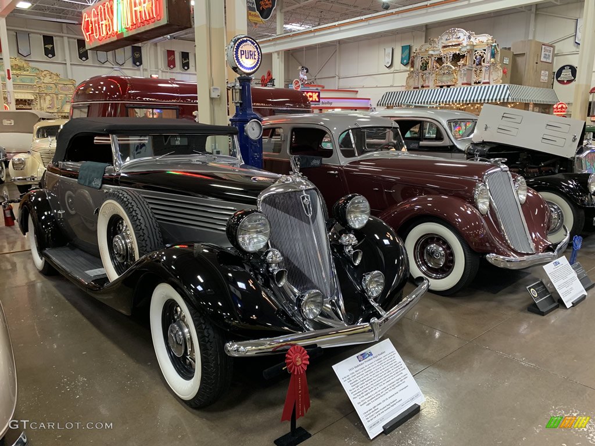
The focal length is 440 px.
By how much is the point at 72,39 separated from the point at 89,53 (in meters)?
0.96

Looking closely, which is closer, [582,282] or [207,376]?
[207,376]

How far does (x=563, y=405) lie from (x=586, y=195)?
3795mm

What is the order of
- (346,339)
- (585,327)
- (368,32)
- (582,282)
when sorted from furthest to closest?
(368,32) → (582,282) → (585,327) → (346,339)

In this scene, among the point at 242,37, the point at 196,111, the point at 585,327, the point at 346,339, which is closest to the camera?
the point at 346,339

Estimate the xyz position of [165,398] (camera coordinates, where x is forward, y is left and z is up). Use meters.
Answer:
(2.46, 0.74, -0.99)

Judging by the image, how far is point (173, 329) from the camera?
248 cm

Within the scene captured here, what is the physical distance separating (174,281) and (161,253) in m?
0.26

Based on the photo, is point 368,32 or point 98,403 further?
point 368,32

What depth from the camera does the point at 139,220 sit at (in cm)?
288

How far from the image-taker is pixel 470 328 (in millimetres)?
3381

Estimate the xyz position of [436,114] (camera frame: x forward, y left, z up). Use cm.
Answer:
(688, -218, 170)

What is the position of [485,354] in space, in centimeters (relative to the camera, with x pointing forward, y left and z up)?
(299, -128, -90)

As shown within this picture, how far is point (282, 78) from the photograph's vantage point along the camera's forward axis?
18812 mm

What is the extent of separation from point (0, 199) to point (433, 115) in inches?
336

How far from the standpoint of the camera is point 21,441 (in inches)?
63.3

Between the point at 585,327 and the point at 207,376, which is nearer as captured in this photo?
the point at 207,376

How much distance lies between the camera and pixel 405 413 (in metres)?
2.30

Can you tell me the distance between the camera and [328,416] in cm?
234

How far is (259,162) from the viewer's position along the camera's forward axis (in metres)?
5.70

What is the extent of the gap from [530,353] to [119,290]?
2744mm

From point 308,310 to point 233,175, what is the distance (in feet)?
3.93

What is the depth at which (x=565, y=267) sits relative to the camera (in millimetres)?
3852
